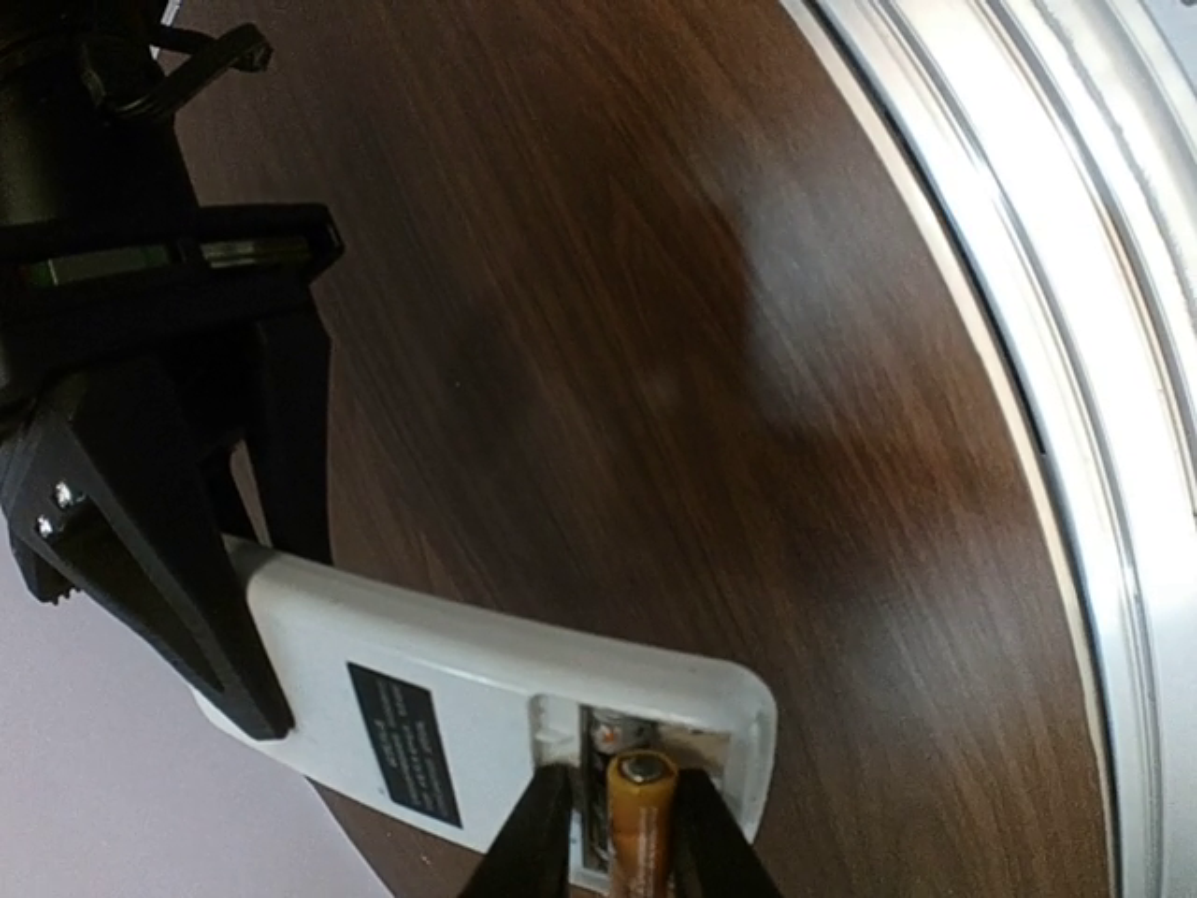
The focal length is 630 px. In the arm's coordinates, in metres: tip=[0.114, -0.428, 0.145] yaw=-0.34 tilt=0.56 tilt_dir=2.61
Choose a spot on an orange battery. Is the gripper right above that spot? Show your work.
Orange battery: at (642, 777)
Where the gripper would land: (621, 793)
Error right in the image ≈ 0.007 m
Error up in the image ≈ 0.013 m
Image right, in the arm's axes = (cos(yaw), sin(yaw)) = (cos(-0.34), sin(-0.34)) = (0.943, -0.333)
Image up, in the arm's axes = (-sin(yaw), cos(yaw)) = (0.333, 0.943)
Move = error right × image right + error up × image up = 0.007 × (0.943, -0.333) + 0.013 × (0.333, 0.943) = (0.011, 0.010) m
New position = tip + move = (0.114, -0.428) + (0.011, 0.010) = (0.125, -0.418) m
Length of the move = √(0.011² + 0.010²) = 0.015 m
Lined up (within 0.02 m)? 0.015 < 0.02, so yes
